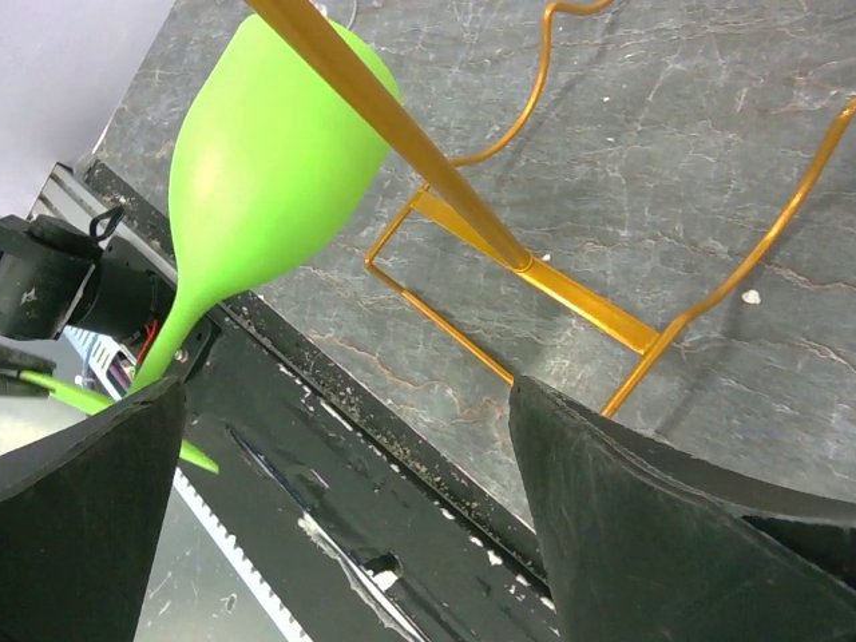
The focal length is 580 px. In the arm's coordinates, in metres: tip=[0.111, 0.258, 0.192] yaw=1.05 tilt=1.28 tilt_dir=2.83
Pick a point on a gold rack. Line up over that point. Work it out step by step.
Gold rack: at (458, 207)
Where the gripper would land: (557, 453)
Error right in the picture ≈ 0.009 m, ignoring height (the point only appears left of the landing spot because of the viewpoint)
Error up in the picture ≈ 0.078 m
Picture right, in the arm's axes = (cos(yaw), sin(yaw)) = (cos(1.05), sin(1.05)) = (0.498, 0.867)
Picture up, in the arm's axes = (-sin(yaw), cos(yaw)) = (-0.867, 0.498)
Move = error right * picture right + error up * picture up = 0.009 * (0.498, 0.867) + 0.078 * (-0.867, 0.498) = (-0.063, 0.047) m
New position = tip + move = (0.111, 0.258) + (-0.063, 0.047) = (0.048, 0.305) m
Distance to move = sqrt((-0.063)^2 + 0.047^2) = 0.079 m
Already lined up (within 0.02 m)? 0.079 >= 0.02, so no
